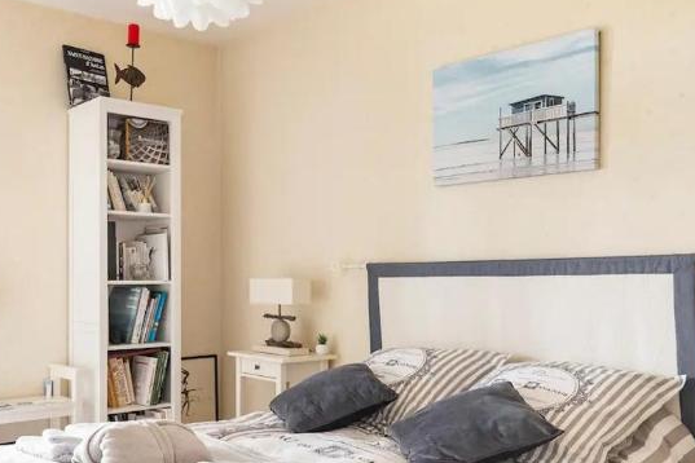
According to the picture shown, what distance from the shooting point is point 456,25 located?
11.7 ft

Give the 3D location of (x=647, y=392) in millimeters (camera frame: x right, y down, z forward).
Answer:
(996, 551, 2652)

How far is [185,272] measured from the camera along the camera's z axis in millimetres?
4530

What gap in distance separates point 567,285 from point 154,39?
2.83 m

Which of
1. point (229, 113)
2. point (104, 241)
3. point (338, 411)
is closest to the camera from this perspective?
point (338, 411)

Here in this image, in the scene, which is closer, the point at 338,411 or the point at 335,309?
the point at 338,411

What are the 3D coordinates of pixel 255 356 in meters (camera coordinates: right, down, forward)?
(-0.50, 0.67, 3.91)

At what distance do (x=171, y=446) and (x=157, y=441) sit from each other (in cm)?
5

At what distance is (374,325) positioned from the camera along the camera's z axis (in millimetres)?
3734

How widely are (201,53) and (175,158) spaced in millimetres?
998

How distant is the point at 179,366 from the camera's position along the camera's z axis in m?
3.95

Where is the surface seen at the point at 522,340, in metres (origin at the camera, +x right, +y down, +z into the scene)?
(0.71, 0.46, 3.19)

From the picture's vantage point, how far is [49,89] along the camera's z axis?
397cm

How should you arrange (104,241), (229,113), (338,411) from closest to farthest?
1. (338,411)
2. (104,241)
3. (229,113)

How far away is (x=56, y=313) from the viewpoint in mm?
3912

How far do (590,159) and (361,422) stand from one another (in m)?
1.36

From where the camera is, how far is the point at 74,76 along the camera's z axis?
400 centimetres

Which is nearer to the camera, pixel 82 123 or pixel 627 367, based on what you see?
pixel 627 367

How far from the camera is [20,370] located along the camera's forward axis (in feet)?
12.3

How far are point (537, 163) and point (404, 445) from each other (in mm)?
1377

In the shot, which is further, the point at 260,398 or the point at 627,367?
the point at 260,398

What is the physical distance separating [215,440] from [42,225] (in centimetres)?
193

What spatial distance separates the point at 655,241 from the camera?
2917mm
